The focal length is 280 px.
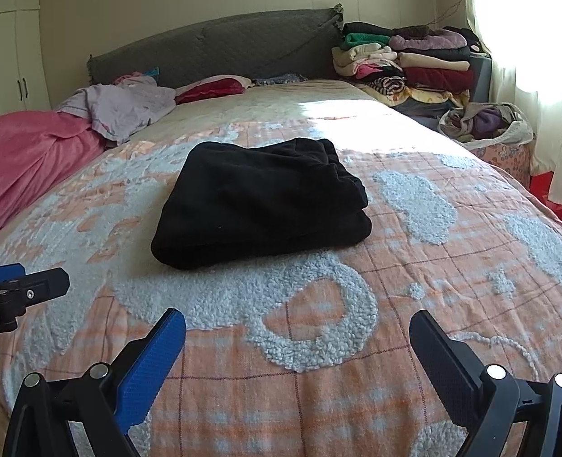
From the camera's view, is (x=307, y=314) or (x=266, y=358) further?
(x=307, y=314)

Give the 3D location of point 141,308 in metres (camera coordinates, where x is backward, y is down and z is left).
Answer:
(-0.213, 0.068, 0.123)

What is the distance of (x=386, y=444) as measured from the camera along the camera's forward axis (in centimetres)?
11.9

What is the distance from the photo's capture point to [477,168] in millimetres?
387

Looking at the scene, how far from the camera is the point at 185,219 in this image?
0.234m

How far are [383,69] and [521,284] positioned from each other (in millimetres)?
1646

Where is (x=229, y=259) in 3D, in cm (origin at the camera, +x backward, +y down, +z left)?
(-25.0, 2.8, 4.7)

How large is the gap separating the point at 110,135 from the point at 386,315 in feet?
3.351

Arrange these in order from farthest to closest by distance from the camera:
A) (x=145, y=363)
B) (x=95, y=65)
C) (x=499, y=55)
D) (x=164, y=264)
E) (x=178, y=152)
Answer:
1. (x=95, y=65)
2. (x=499, y=55)
3. (x=178, y=152)
4. (x=164, y=264)
5. (x=145, y=363)

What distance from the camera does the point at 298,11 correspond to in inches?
67.63

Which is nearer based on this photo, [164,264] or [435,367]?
[435,367]

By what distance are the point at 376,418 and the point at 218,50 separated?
7.494 feet

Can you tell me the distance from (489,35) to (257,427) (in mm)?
2243

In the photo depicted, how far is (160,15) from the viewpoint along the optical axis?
1.690m

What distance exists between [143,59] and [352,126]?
6.752 feet

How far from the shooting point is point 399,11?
1733 millimetres

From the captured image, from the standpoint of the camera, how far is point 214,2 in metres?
1.699

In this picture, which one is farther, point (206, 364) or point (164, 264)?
point (164, 264)

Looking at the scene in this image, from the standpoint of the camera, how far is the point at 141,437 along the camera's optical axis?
0.128 meters

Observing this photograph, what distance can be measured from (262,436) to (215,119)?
93.5 cm

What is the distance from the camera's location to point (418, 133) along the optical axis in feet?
1.869

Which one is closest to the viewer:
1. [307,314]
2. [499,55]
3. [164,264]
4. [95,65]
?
[307,314]

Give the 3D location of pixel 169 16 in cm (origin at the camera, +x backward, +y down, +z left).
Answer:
(-171.5, -180.1, 97.9)
